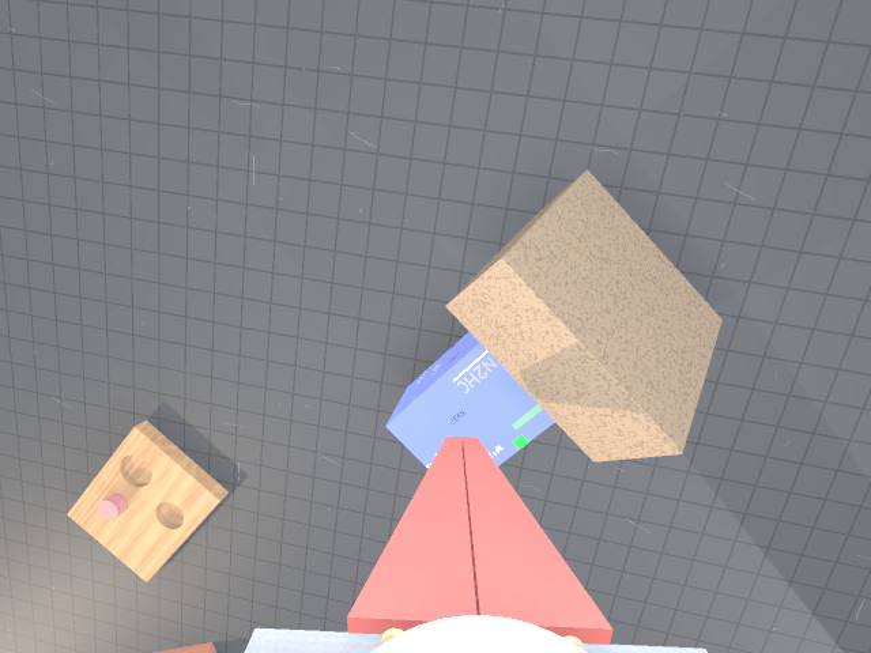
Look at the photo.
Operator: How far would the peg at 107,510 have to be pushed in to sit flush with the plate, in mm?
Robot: 8 mm
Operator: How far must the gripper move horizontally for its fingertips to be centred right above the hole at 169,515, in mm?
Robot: 230 mm
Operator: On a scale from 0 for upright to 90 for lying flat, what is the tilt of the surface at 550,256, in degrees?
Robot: 43°
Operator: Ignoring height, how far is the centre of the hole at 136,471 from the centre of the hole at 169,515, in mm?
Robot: 39 mm
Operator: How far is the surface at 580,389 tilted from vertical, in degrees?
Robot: 47°
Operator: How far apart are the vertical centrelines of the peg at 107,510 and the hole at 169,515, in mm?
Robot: 39 mm
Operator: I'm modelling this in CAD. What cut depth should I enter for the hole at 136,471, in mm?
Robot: 4 mm
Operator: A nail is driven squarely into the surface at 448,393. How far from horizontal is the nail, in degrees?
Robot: 90°
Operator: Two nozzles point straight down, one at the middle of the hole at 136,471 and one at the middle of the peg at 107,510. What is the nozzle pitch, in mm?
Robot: 32 mm
